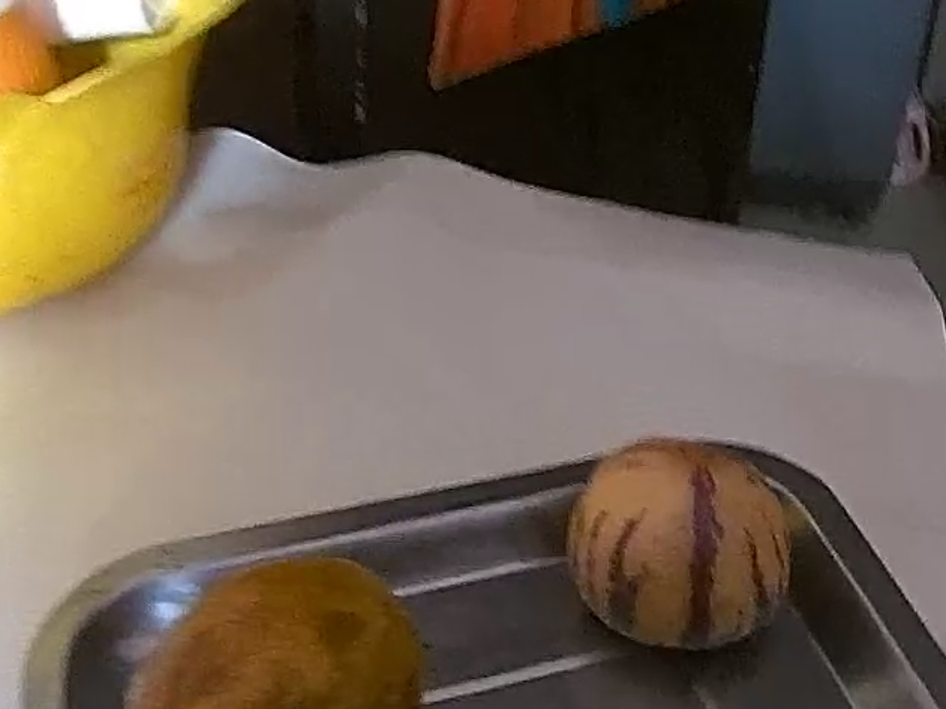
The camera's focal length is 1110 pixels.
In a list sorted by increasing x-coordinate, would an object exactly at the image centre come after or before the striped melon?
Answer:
before
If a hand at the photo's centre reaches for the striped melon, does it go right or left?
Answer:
right
